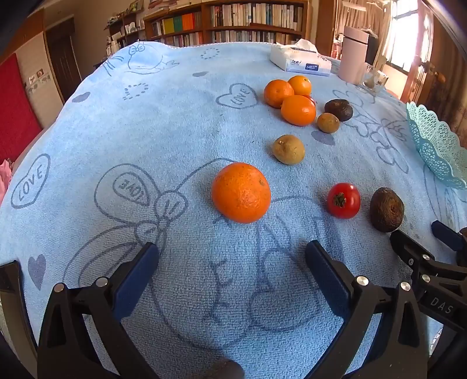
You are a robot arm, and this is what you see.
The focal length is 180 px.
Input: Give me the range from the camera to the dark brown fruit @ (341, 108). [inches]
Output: Somewhere near 7.3in.
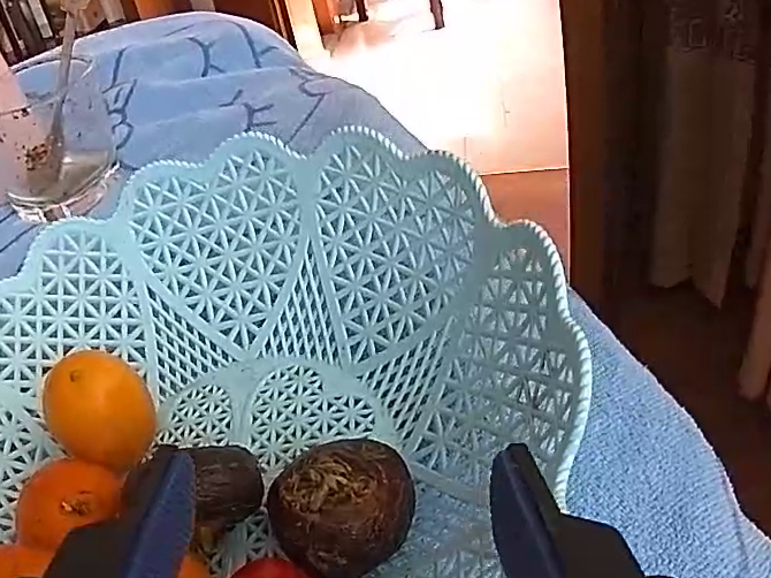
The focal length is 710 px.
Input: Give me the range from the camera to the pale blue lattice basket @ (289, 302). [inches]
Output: Somewhere near 9.8in.
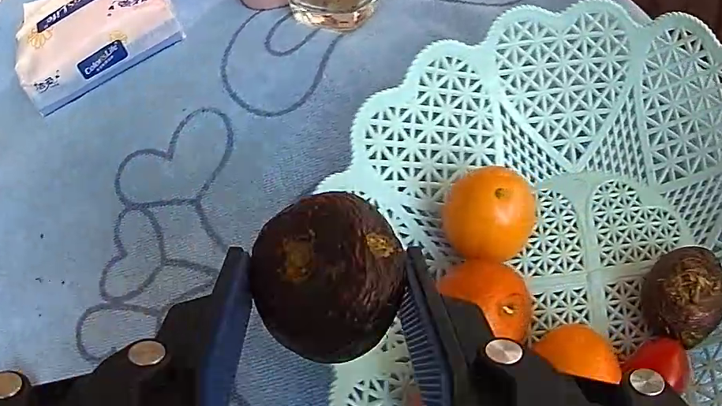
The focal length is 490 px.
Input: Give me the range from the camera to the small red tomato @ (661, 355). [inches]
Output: Somewhere near 4.9in.
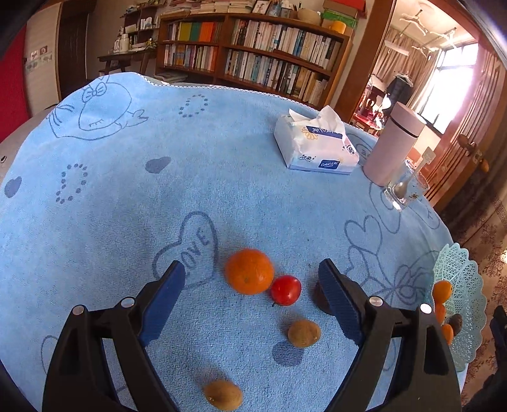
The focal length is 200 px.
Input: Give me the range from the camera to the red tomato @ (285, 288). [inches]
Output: Somewhere near 5.9in.
